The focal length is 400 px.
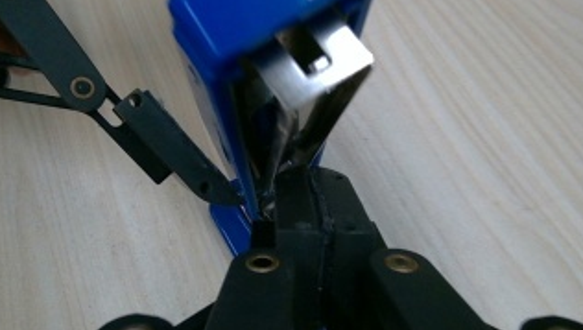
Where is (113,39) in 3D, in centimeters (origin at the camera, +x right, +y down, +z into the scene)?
(-9.5, -6.7, 21.1)

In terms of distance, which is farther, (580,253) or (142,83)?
(142,83)

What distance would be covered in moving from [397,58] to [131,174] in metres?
0.14

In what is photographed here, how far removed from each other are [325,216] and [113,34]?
183mm

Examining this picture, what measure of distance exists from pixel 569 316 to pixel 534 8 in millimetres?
154

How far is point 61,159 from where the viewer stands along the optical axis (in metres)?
0.18

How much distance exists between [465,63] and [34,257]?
0.22 meters

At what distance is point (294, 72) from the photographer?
0.06 metres

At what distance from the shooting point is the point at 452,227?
0.17 meters

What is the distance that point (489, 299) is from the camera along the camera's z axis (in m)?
0.16

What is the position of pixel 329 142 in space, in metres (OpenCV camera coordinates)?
(0.017, -0.010, 0.188)

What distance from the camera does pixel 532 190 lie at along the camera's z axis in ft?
0.59

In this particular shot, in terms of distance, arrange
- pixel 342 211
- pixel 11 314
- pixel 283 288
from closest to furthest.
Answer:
pixel 283 288, pixel 342 211, pixel 11 314

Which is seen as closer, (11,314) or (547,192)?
(11,314)

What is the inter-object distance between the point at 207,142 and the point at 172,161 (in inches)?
3.40

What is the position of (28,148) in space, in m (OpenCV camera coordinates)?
(-0.127, -0.008, 0.187)

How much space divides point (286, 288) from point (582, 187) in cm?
17.3

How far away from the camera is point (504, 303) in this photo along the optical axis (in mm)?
162

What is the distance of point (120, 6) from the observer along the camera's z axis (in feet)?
0.72

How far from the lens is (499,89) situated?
199 millimetres

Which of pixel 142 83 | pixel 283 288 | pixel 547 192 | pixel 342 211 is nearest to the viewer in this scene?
pixel 283 288

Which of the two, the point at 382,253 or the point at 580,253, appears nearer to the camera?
the point at 382,253

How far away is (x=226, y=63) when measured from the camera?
7.5cm
